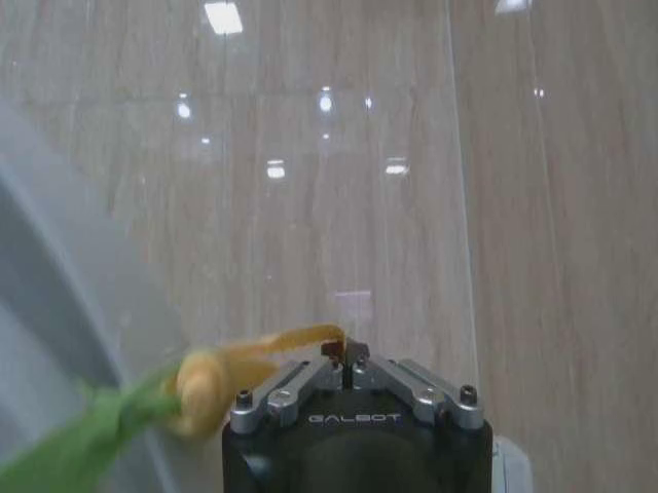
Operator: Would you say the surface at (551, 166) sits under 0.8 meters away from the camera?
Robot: Yes.
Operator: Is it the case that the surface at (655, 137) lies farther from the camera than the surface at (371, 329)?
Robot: No.
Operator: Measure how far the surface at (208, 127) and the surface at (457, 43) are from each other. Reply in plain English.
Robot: The distance is about 0.547 meters.
